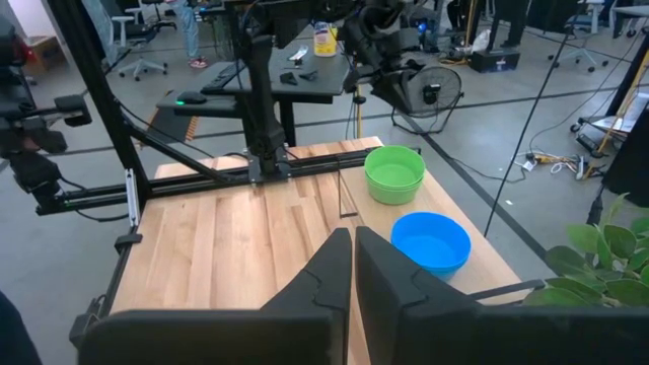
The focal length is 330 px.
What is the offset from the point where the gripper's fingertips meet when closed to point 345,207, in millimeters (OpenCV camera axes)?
(52, 44, 777)

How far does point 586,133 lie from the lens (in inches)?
105.67

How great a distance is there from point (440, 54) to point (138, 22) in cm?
409.9

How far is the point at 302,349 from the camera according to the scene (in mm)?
36

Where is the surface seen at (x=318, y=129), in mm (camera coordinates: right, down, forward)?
(-28, -509, 3051)

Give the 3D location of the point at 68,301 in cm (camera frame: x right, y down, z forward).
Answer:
(-128.6, 59.6, 165.2)

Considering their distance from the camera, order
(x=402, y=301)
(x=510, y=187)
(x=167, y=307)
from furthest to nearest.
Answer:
1. (x=510, y=187)
2. (x=167, y=307)
3. (x=402, y=301)

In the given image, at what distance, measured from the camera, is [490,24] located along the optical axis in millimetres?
4353

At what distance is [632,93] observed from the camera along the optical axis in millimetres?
2648

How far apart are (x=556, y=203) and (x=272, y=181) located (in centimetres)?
203.1

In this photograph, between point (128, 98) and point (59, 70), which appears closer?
point (128, 98)

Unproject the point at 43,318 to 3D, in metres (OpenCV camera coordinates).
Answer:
(-1.350, 0.652, 1.578)

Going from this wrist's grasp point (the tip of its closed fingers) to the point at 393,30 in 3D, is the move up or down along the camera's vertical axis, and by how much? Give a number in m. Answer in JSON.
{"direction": "up", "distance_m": 0.289}

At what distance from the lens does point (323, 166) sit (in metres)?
1.02

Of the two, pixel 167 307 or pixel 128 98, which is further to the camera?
pixel 128 98

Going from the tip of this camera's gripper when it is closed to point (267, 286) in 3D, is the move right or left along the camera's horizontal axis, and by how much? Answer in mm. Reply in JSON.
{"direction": "left", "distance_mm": 125}

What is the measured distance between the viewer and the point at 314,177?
100.0 centimetres

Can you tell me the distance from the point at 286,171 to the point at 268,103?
217 mm

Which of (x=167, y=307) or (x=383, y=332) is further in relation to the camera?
(x=167, y=307)

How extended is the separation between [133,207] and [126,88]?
393.6cm

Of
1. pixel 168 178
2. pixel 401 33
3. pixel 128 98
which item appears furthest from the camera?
pixel 128 98

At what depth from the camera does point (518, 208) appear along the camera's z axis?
2.10 m

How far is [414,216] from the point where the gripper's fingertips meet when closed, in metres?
0.47

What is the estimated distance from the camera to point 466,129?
294.0 centimetres

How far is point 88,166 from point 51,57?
2.98 m

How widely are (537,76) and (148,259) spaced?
15.106ft

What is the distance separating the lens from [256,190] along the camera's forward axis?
95.2cm
